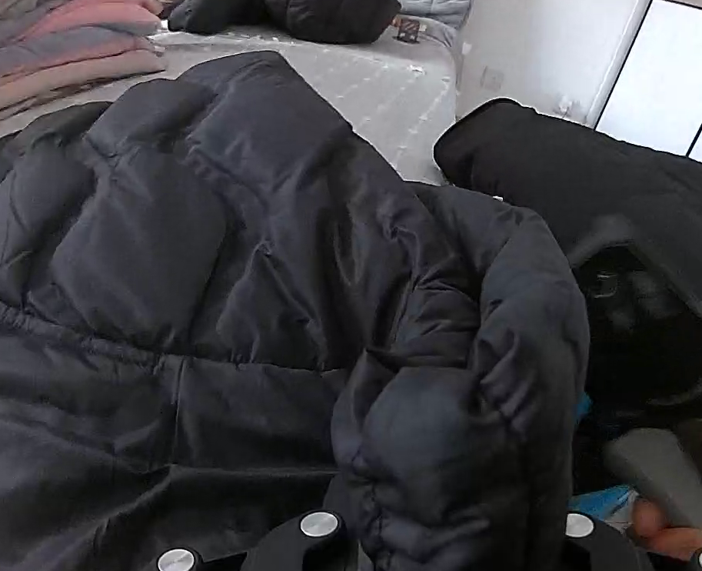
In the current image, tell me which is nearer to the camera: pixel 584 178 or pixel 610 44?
pixel 584 178

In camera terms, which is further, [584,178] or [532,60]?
[532,60]

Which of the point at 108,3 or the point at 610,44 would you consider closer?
the point at 108,3

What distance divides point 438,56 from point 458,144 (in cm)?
76.6

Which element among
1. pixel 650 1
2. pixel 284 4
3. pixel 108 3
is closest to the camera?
pixel 108 3

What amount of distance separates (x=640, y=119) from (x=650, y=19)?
41.8 centimetres

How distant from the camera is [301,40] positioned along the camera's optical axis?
101.0cm

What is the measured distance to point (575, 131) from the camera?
0.46 meters

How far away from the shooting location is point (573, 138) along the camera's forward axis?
45.1 centimetres

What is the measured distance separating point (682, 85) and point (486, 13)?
0.74m

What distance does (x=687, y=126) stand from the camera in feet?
3.48

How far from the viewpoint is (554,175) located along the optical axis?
1.388 ft

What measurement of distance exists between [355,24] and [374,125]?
532mm

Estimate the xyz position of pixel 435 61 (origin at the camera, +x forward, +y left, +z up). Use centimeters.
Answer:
(105.3, -18.4, 54.7)

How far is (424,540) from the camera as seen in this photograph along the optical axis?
0.206 feet

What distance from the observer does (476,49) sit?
1.56m

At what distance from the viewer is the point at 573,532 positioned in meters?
0.07

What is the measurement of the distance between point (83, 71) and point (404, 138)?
1.684 feet

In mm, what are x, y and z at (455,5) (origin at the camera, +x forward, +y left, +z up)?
(1322, -295, 915)

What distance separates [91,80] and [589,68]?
1637 mm

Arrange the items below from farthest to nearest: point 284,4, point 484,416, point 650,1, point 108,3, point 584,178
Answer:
1. point 650,1
2. point 284,4
3. point 108,3
4. point 584,178
5. point 484,416

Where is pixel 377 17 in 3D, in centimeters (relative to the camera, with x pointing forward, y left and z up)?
(99.7, -3.6, 63.3)

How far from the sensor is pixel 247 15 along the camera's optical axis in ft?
3.28
